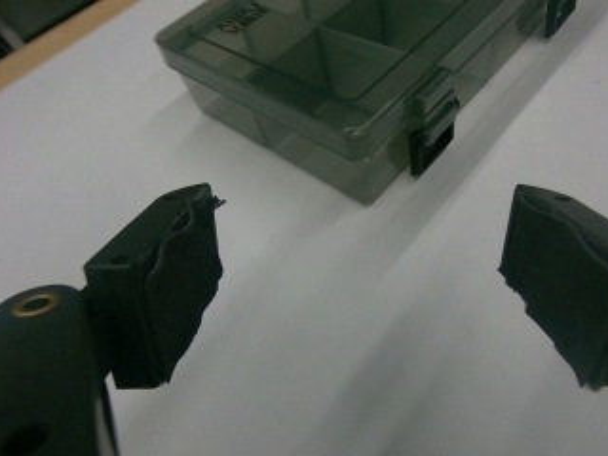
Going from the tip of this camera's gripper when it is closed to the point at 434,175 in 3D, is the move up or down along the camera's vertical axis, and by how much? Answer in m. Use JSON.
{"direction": "up", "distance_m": 0.030}

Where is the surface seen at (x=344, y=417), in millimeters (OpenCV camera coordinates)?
(13, 61, 131)

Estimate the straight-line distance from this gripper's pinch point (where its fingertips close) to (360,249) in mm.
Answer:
55

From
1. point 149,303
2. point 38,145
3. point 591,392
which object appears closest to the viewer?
point 149,303

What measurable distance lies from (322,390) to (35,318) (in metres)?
0.094

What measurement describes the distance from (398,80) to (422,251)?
6.6 cm

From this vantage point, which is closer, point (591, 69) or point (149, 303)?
point (149, 303)

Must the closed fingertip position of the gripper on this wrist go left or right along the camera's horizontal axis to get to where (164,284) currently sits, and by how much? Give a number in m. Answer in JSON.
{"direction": "left", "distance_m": 0.045}

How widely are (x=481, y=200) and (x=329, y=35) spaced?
0.100m

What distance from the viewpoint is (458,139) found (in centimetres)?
18.8

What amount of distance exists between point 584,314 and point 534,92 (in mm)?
158

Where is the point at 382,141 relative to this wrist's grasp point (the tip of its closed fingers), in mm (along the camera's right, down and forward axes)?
(10, -38, 37)

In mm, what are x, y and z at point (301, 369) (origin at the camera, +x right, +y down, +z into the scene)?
(-1, 49, 143)

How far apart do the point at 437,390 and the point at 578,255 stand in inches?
2.83

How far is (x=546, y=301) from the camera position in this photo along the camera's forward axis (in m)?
0.086

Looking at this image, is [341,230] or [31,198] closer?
[341,230]

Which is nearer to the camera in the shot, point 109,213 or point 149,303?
point 149,303

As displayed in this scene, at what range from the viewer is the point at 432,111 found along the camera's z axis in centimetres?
15.5

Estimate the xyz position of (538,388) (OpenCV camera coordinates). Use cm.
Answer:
(7.3, 5.0, 12.2)

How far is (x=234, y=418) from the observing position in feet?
0.456

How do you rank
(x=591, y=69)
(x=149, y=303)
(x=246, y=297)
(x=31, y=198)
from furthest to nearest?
(x=31, y=198) → (x=591, y=69) → (x=246, y=297) → (x=149, y=303)

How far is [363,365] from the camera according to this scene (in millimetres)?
139

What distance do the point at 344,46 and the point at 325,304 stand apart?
0.361 feet

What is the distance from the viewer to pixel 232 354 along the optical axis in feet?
0.501

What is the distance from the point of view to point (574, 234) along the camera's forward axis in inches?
3.03

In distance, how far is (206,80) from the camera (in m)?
0.197

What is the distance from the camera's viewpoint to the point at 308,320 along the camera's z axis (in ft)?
0.503
